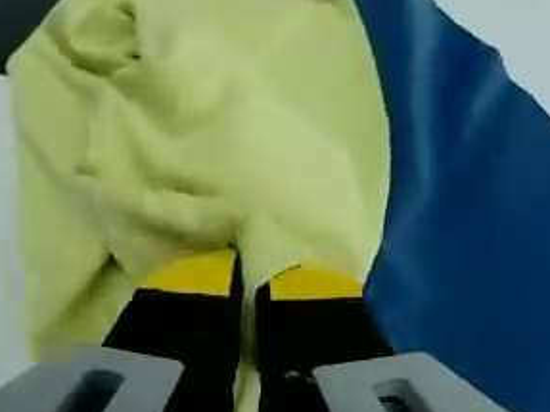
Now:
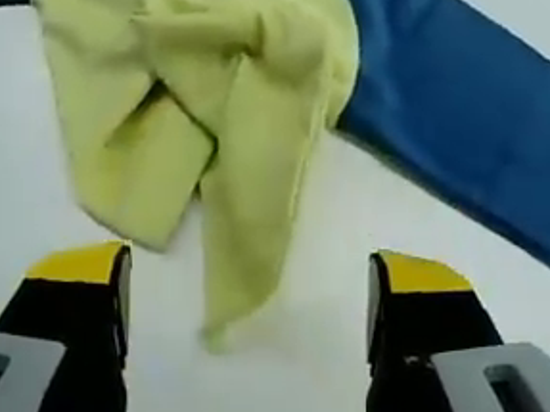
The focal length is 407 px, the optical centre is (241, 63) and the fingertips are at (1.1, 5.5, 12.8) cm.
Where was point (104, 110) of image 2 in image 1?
[63, 269]
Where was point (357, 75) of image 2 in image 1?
[374, 260]
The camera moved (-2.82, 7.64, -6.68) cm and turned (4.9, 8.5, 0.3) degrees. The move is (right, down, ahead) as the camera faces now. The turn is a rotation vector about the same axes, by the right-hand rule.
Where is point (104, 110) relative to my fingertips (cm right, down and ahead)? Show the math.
In image 1: (63, 269)
Lens distortion: too large to triangulate
Estimated depth ~ 19.8 cm
Right of the camera ~ -7.0 cm
Down from the camera ~ 2.4 cm
Offset = (right, down, depth) - fingertips = (-7.0, 2.4, 19.8) - (1.1, 5.5, 12.8) = (-8.1, -3.1, 7.0) cm
Would closing now pinch that exact spot? no
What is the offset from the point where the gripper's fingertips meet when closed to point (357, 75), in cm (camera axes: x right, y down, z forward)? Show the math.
In image 1: (374, 260)
Lens distortion: large, but it mostly cancels out here
With the camera's turn undone = (374, 260) rotated by (-4.9, -8.5, -0.3) degrees = (315, 296)
Shift in y = 296 - 75 = 221 px
Pixels from centre = 296 - 63 = 233 px
Depth = (focal length * move down - pixels from centre * move ahead) / shift = (407 * 7.64 - 233 * (-6.68)) / 221 = (3109.48 - (-1556.44)) / 221 = 4665.92 / 221 = 21.1 cm
Right of the camera ~ 6.2 cm
Down from the camera ~ 0.7 cm
Offset = (right, down, depth) - fingertips = (6.2, 0.7, 21.1) - (1.1, 5.5, 12.8) = (5.1, -4.8, 8.3) cm
Would closing now pinch that exact spot? no
